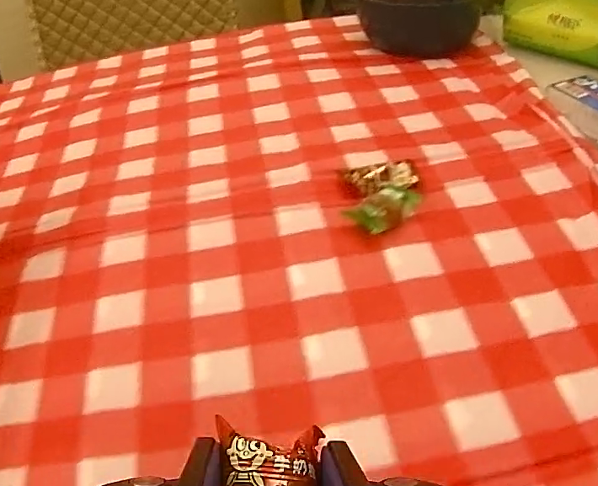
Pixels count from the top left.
[request] the depth at the spot at pixel (406,262)?
A. 35 cm
B. 68 cm
C. 49 cm
[reply] A
[request] Is the spot at pixel (34,111) in excess of 30 cm from the lens?
A. No
B. Yes
[reply] B
[request] How long would a straight line from the spot at pixel (400,45) to the spot at pixel (34,111) be?
A. 109 cm
B. 37 cm
C. 64 cm
D. 185 cm
[reply] B
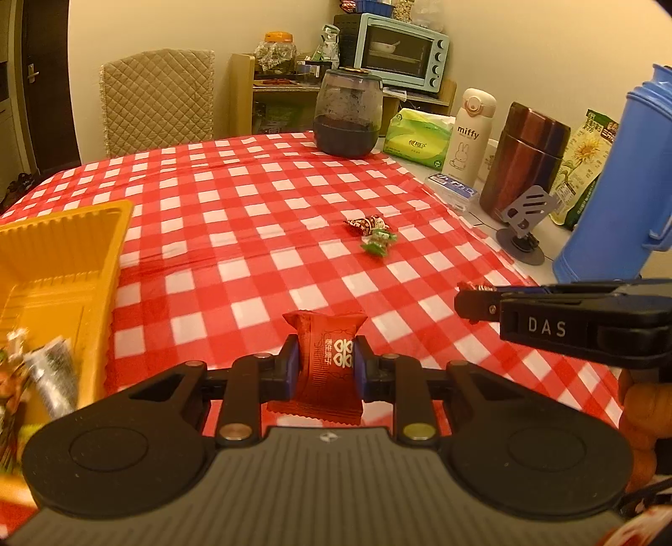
[request] the depth at the spot at pixel (305,263)?
A. 56 cm
B. 32 cm
C. 18 cm
D. 10 cm
[reply] B
[request] Is the spot at pixel (234,54) in excess of 45 cm from the lens?
A. No
B. Yes
[reply] B
[request] How long would a straight line from the spot at pixel (234,54) to the spot at pixel (279,256) be?
A. 47 cm
B. 73 cm
C. 176 cm
D. 113 cm
[reply] D
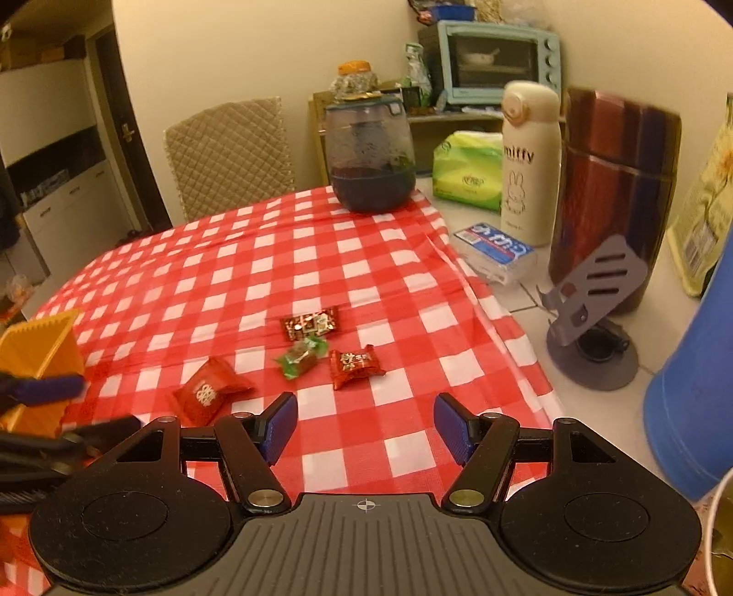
[request] the depth at the spot at pixel (366,46)?
A. 142 cm
B. 99 cm
C. 203 cm
[reply] B
[request] Is the spot at pixel (613,522) in excess of 2.1 cm from the lens?
A. Yes
B. No
[reply] A
[request] How long would a straight line from the spot at pixel (225,279) to the spot at pixel (613,522) be?
A. 42 cm
B. 20 cm
[reply] A
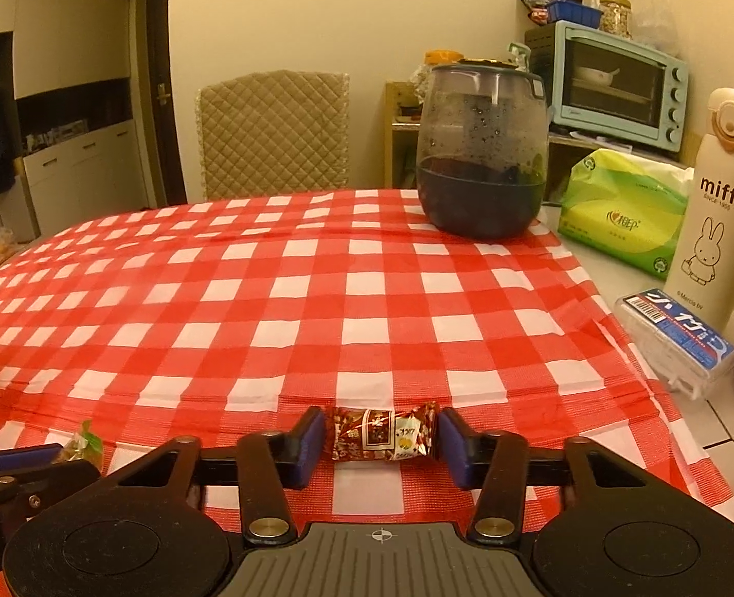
[request] the depth at the spot at pixel (648,331)?
A. 18 cm
B. 33 cm
[reply] A
[request] Is the spot at pixel (161,280) in excess of 21 cm from the lens?
A. Yes
B. No
[reply] A
[request] How long would a straight line from the spot at pixel (648,331) to the spot at pixel (166,49) be?
A. 341 cm
B. 227 cm
[reply] A
